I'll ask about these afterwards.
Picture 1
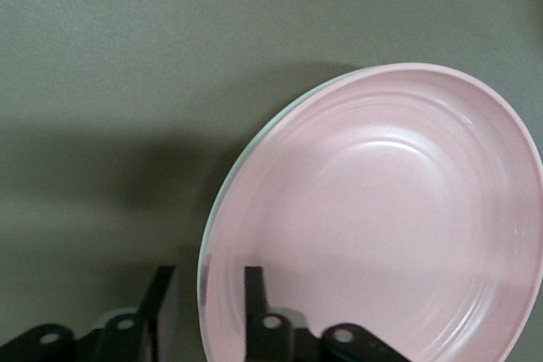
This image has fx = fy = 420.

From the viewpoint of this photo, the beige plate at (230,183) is 18.5 cm away.
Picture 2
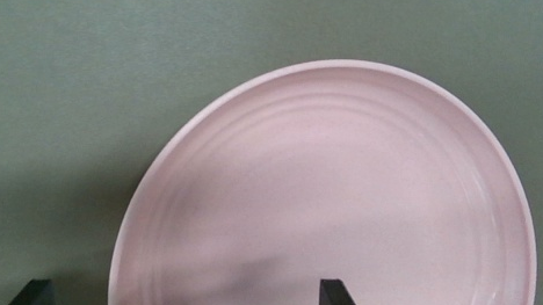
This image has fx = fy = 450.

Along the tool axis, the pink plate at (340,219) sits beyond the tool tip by 5.3 cm.
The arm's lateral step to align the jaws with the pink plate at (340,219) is 7.0 cm right.
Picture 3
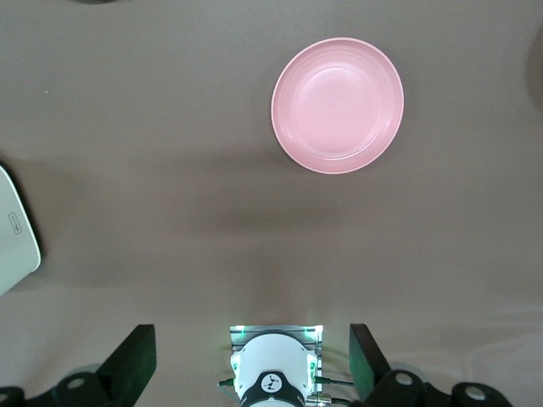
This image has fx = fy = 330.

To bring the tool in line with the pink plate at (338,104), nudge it right.
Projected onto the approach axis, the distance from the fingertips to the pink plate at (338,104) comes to 36.2 cm.
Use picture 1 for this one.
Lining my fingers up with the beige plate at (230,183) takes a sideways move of 0.8 cm right.
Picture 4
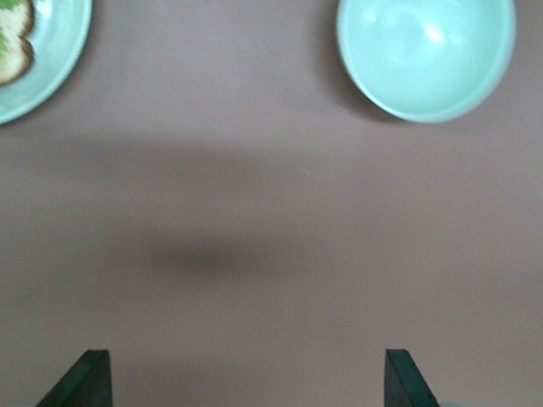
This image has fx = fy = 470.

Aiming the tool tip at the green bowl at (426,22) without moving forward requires 13.1 cm right and 17.6 cm up.
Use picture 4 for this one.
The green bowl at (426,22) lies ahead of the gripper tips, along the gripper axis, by 23.2 cm.
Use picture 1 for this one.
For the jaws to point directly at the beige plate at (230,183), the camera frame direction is up.
